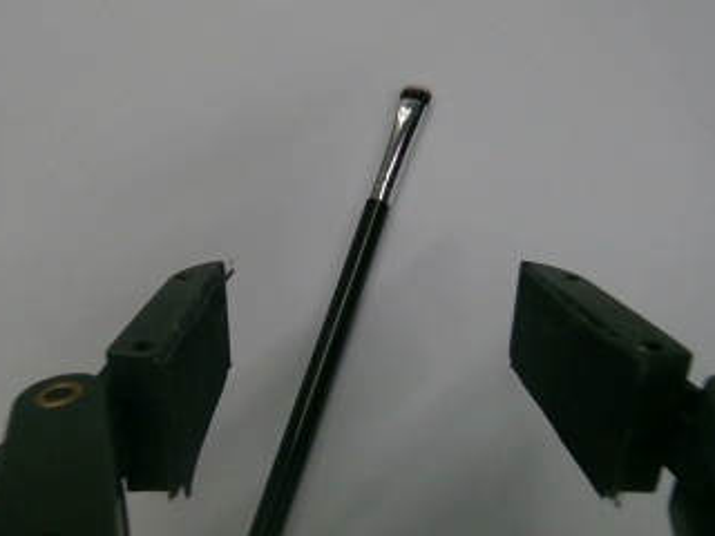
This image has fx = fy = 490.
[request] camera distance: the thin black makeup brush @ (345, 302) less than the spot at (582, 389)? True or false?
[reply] False
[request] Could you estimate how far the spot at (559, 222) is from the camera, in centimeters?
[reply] 14.9 cm
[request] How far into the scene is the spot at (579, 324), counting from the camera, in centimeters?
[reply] 8.0 cm
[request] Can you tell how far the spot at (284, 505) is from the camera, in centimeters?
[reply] 11.5 cm
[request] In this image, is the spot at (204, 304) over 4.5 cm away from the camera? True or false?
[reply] True
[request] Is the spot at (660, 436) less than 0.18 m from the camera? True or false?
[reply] True
